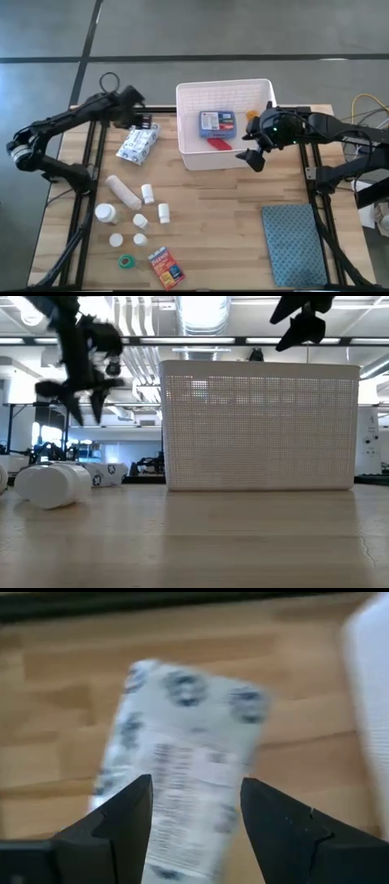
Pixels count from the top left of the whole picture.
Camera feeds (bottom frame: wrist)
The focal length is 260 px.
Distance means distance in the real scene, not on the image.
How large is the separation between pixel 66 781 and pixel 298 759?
0.201 m

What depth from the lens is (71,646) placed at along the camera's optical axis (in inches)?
8.35

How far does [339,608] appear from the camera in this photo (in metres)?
0.248

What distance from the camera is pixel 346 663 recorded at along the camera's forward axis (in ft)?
0.816

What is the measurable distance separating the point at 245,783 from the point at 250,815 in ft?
0.038

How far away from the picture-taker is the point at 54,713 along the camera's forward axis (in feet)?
0.683

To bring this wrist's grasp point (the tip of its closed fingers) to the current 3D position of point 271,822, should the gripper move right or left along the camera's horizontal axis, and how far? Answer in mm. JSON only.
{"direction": "right", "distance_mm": 22}

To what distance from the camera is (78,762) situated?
0.692 feet

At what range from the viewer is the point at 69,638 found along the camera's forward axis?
212mm

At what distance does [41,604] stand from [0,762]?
0.134 meters

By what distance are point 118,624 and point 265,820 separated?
0.203m

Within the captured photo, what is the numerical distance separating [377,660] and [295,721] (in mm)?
80

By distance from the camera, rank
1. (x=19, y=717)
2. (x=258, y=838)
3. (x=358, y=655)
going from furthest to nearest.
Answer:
(x=358, y=655) > (x=19, y=717) > (x=258, y=838)

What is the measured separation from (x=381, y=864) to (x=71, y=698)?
0.220 m

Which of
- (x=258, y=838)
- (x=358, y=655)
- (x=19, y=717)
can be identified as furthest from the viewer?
(x=358, y=655)

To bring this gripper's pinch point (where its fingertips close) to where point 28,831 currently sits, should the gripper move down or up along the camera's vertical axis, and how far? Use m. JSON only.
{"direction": "down", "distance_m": 0.057}

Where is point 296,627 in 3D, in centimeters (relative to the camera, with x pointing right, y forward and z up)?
(9.1, 24.2, 9.9)

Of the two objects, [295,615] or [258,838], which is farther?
[295,615]

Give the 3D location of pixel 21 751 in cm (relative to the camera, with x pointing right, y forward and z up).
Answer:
(-14.2, 20.3, -1.1)

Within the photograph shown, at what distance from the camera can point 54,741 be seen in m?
0.208

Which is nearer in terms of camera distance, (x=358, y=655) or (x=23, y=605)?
(x=23, y=605)

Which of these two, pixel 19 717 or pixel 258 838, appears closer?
pixel 258 838

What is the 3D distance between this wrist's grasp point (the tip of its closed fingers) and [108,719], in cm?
13.5

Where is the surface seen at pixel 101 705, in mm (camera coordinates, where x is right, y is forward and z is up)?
(-78, 216, 28)

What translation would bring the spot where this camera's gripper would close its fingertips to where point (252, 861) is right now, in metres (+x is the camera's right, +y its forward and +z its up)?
(0.050, 0.126, -0.090)

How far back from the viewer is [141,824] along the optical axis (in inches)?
3.22

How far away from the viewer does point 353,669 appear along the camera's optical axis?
0.823 ft
